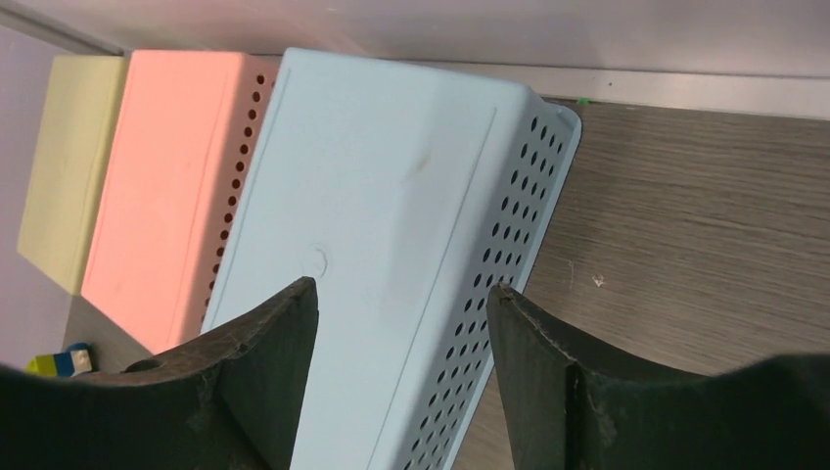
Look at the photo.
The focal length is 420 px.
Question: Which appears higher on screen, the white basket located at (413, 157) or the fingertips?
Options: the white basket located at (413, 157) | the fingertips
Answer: the white basket located at (413, 157)

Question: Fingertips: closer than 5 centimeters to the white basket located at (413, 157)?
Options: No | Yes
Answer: No

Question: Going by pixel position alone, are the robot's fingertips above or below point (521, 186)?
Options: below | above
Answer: below

